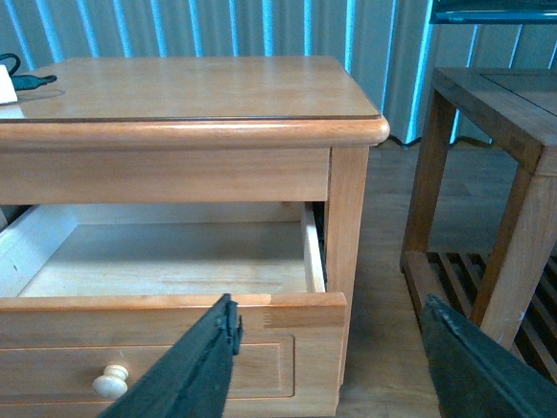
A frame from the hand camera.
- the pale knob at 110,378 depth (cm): 30.2
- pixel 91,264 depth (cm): 49.9
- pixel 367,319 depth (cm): 78.8
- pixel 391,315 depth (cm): 79.4
